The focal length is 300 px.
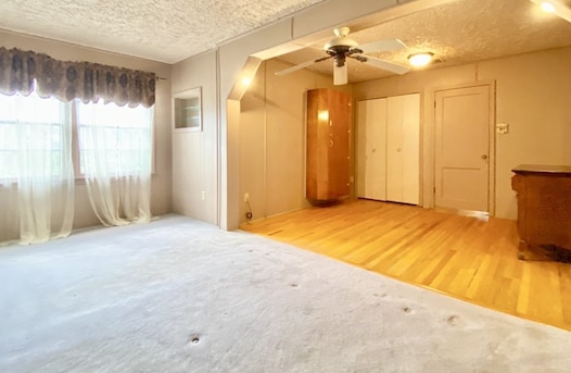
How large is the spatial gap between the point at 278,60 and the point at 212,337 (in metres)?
4.16

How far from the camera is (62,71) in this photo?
3721mm

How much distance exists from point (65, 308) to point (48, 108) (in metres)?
2.78

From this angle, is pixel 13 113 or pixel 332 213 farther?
pixel 332 213

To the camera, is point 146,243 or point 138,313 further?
point 146,243

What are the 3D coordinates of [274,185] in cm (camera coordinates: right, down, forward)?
(-18, -2, 492)

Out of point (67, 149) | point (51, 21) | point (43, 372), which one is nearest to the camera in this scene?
point (43, 372)

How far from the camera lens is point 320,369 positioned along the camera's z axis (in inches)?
58.6

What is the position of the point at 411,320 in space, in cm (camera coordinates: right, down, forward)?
(82, 86, 191)

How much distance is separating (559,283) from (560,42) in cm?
341

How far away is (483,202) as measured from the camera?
4.85 m

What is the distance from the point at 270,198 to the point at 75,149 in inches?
110

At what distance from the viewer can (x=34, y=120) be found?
356 cm

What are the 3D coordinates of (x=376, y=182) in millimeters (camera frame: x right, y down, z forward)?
(1927, -92, 6258)

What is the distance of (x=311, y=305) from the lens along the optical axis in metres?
2.10

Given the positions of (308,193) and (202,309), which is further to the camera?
(308,193)

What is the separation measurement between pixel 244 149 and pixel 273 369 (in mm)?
3354

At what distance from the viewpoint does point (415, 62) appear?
4525 mm

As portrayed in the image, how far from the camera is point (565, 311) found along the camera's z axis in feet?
6.60

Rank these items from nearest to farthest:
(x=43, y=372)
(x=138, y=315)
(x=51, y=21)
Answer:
(x=43, y=372) → (x=138, y=315) → (x=51, y=21)

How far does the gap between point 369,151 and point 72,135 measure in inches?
204

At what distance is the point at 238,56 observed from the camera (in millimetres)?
3757

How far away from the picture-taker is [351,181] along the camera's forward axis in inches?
253
